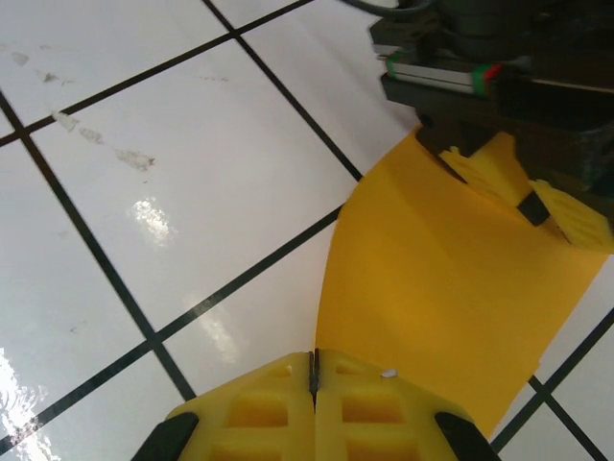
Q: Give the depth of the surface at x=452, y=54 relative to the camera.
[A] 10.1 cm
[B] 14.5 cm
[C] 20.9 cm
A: [A] 10.1 cm
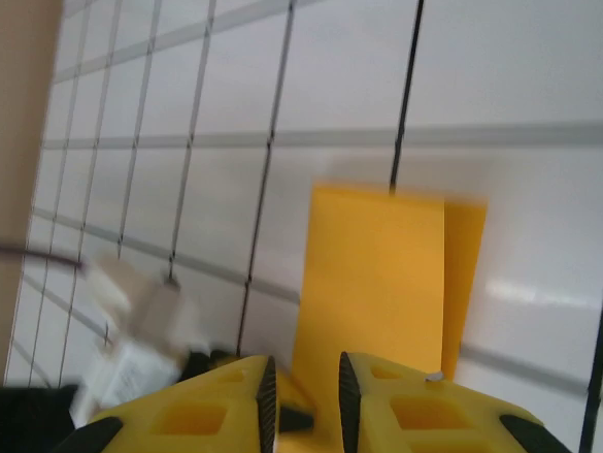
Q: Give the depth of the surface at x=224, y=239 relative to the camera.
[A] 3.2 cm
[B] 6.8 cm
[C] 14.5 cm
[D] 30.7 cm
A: [D] 30.7 cm
